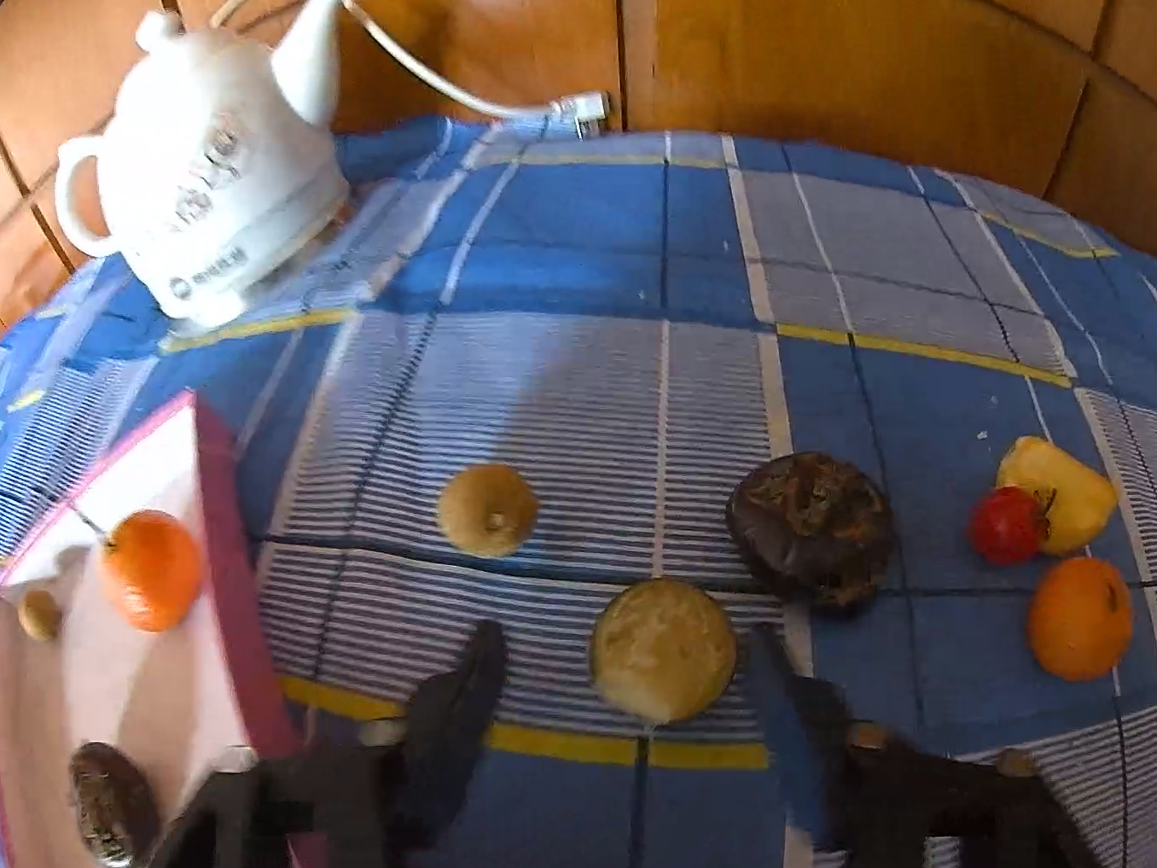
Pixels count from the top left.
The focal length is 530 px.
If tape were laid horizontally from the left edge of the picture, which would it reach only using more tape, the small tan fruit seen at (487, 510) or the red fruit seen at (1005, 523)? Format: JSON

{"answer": "the red fruit"}

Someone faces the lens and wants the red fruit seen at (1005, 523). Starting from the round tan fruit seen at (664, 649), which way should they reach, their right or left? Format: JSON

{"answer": "left"}

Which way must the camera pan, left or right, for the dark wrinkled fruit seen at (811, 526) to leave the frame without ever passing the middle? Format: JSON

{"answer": "left"}

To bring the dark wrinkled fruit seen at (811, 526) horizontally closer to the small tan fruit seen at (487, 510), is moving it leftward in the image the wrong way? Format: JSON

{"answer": "no"}

